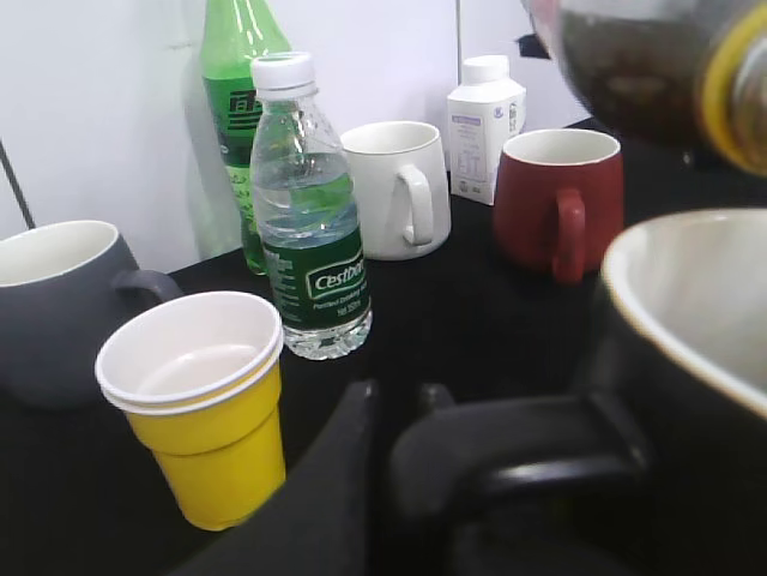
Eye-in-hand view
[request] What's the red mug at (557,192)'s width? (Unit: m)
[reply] The red mug at (557,192): about 0.085 metres.
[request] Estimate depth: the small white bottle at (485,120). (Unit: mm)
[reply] I'd estimate 508 millimetres.
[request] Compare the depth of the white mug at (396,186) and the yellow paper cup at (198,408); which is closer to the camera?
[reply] The yellow paper cup is closer to the camera.
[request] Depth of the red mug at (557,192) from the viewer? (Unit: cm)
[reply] About 37.6 centimetres from the camera.
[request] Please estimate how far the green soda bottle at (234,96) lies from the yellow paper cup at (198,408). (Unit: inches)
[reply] Looks like 8.8 inches.
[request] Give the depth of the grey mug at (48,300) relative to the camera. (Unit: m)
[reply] It's 0.298 metres away.
